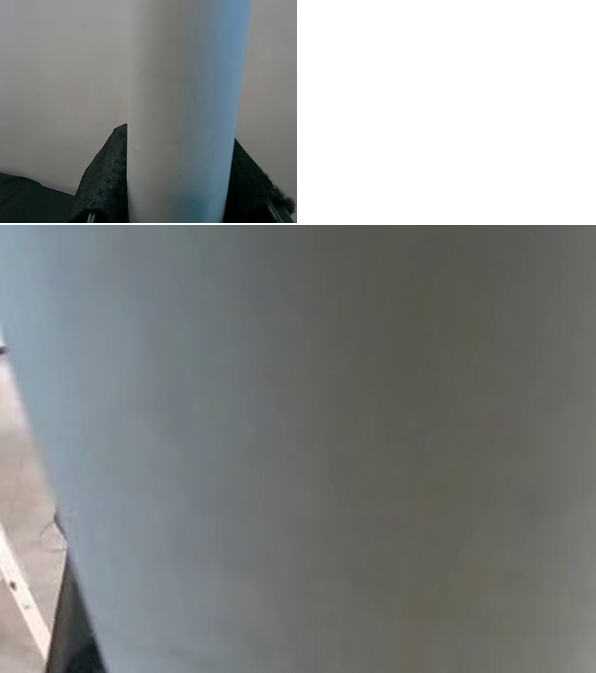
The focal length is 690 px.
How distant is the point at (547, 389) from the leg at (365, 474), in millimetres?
14 mm
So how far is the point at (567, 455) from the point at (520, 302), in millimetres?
12 mm
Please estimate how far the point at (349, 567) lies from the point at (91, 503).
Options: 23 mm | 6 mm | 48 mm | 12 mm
23 mm
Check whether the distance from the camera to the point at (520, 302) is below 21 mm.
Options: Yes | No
No
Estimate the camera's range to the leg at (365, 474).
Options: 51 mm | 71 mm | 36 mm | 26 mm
51 mm
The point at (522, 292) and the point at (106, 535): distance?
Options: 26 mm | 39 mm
39 mm
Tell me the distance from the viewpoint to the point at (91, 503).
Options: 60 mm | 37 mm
60 mm
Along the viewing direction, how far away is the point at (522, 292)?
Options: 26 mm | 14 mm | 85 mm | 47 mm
47 mm
